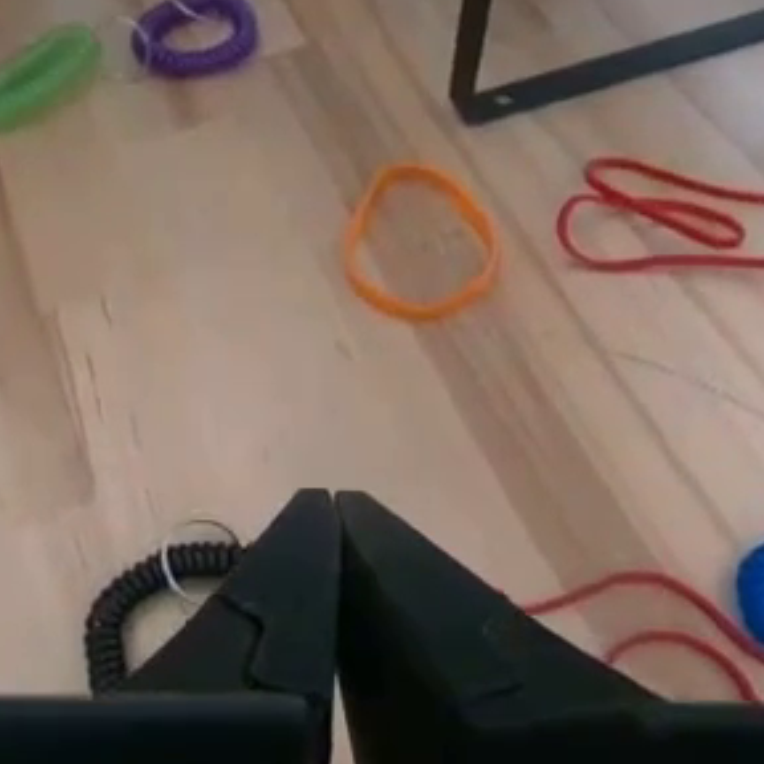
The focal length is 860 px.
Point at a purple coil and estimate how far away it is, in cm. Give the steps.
Location: (213, 1)
Edges: (133, 49), (254, 18)
Apparent span = √((254 - 133)² + (49 - 18)²) = 125 px
Real span ≈ 5.1 cm
Distance = focal length · real span / apparent span = 860 · 5.1 / 125 = 35.1 cm
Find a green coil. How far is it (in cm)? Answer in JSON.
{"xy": [49, 67], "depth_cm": 34.1}
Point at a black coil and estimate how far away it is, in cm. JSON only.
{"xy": [202, 561], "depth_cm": 23.4}
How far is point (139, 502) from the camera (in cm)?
25.1
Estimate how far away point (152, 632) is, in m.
0.229
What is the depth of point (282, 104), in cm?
33.6
